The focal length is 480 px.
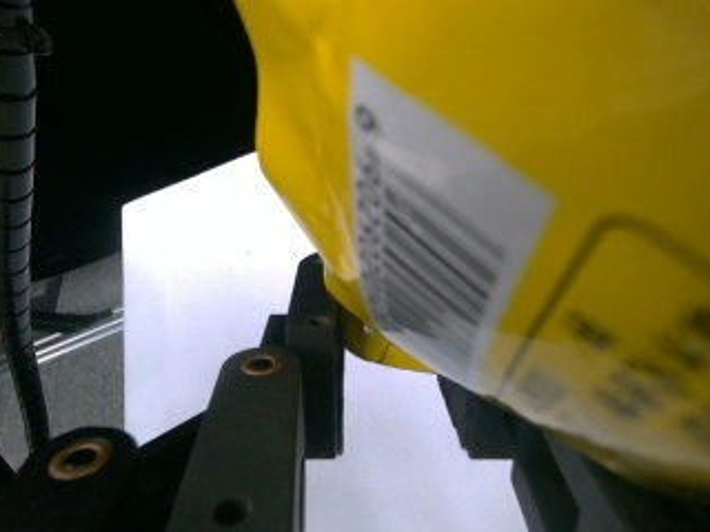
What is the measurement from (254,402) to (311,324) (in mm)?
23

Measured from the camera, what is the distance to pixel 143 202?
376 mm

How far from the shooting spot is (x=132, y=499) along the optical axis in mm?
59

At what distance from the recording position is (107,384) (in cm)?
112.6

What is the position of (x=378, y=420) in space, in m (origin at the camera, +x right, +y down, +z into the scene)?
(0.010, 0.068, 0.213)

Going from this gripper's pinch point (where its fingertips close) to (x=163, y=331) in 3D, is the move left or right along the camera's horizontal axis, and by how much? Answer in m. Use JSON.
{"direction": "left", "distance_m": 0.120}

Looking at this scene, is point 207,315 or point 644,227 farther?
point 207,315

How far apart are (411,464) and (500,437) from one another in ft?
0.40

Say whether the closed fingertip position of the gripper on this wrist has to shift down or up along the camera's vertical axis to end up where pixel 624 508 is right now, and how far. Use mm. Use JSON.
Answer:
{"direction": "down", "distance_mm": 19}

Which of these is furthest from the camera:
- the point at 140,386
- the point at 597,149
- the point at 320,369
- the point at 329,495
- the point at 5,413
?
the point at 5,413

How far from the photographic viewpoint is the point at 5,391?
1.13 meters

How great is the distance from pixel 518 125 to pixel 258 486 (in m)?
0.05

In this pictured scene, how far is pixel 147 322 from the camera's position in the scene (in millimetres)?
289

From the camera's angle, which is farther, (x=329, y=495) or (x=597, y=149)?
(x=329, y=495)

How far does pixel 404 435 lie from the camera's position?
206 millimetres

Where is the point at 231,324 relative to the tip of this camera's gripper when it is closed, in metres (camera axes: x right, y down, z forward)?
(-0.077, 0.025, 0.158)

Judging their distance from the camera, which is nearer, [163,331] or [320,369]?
[320,369]

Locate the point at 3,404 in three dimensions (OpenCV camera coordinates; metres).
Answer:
(-0.826, 0.326, 1.110)

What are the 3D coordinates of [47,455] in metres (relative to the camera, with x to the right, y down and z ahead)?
(-0.039, 0.024, 0.060)

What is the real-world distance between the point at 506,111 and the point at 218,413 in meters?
0.05

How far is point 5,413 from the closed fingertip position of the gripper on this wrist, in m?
1.31

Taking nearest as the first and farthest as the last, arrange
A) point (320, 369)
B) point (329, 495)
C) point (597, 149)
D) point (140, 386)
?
1. point (597, 149)
2. point (320, 369)
3. point (329, 495)
4. point (140, 386)

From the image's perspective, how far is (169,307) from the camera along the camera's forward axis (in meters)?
0.29

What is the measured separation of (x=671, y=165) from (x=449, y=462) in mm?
182

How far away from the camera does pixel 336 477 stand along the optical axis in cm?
20.1

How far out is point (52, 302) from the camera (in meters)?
1.28
